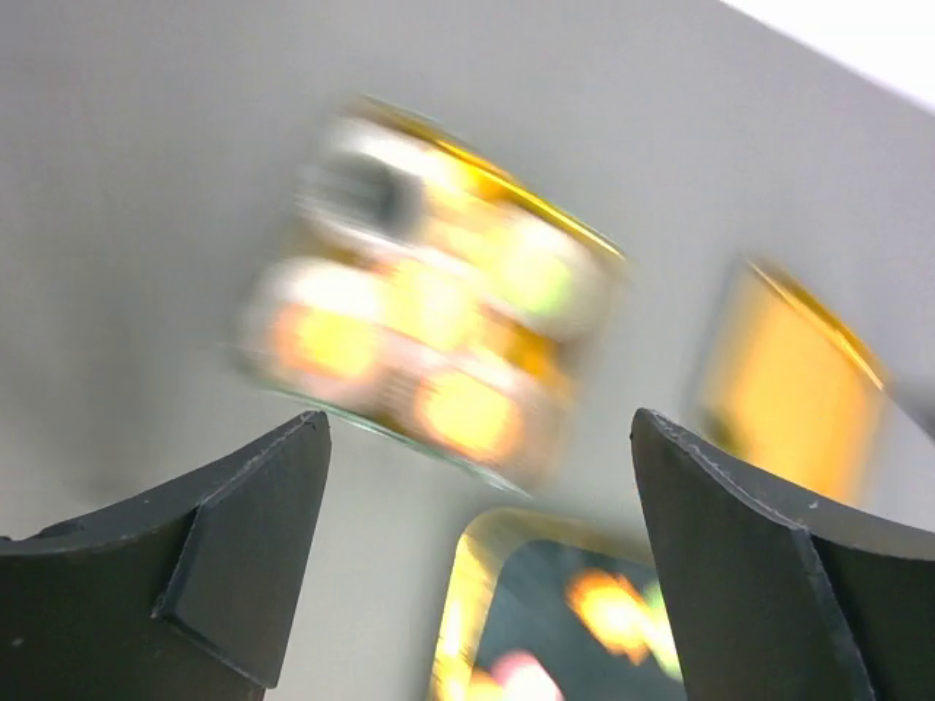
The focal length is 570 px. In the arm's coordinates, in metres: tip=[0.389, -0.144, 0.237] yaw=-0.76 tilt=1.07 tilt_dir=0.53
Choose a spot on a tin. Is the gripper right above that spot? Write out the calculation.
Tin: at (424, 351)
Going straight down, the gripper lands at: (320, 427)
Offset right in the picture ≈ 0.053 m
Offset up in the picture ≈ 0.045 m
Picture right, in the arm's axes = (cos(yaw), sin(yaw)) = (cos(-0.76), sin(-0.76)) = (0.725, -0.689)
Picture up, in the arm's axes = (-sin(yaw), cos(yaw)) = (0.689, 0.725)
Move = offset right × picture right + offset up × picture up = 0.053 × (0.725, -0.689) + 0.045 × (0.689, 0.725) = (0.069, -0.004) m
Goal = tip + move = (0.389, -0.144) + (0.069, -0.004) = (0.458, -0.148) m
Distance to move = √(0.069² + (-0.004)²) = 0.069 m
Lined up (within 0.02 m)? 0.069 ≥ 0.02, so no
